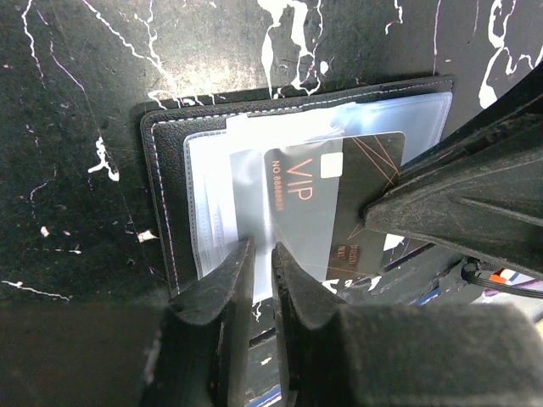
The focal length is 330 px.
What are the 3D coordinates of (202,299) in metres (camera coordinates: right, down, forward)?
(-0.015, 0.023, 0.080)

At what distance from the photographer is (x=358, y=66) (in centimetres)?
14.3

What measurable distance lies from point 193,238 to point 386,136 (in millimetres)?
88

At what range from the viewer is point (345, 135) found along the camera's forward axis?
0.498 ft

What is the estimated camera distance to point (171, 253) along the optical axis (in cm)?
13.9

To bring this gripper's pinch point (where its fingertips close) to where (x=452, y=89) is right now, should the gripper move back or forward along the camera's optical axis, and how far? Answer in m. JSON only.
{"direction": "forward", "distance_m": 0.031}

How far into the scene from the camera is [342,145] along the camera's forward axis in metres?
0.130

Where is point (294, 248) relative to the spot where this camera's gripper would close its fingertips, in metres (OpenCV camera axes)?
(0.016, 0.002, 0.010)

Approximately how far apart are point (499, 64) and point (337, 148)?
0.136m

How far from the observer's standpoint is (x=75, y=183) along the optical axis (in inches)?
4.29

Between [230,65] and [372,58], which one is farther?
[372,58]

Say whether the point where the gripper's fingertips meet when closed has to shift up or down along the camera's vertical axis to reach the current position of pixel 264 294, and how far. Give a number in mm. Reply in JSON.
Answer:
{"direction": "down", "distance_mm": 29}

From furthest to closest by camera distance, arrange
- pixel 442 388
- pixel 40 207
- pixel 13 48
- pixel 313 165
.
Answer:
pixel 313 165
pixel 40 207
pixel 13 48
pixel 442 388

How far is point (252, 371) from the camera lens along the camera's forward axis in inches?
8.83

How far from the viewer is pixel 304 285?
91mm

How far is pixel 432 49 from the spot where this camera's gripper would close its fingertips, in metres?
0.126

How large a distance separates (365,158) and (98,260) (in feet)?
0.364

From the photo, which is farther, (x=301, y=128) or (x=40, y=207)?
(x=301, y=128)

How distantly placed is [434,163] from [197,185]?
0.093 metres

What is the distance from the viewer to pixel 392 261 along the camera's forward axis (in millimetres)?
238

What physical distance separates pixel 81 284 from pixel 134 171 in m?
0.050

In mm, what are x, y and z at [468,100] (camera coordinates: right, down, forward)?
(119, -62, 192)

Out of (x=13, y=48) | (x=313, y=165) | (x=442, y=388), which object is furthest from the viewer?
(x=313, y=165)

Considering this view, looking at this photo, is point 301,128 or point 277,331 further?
point 301,128

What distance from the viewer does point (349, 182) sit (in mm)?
139

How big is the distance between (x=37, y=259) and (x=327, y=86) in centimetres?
12.9

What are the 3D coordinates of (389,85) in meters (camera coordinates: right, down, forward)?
(0.058, -0.057, 0.155)
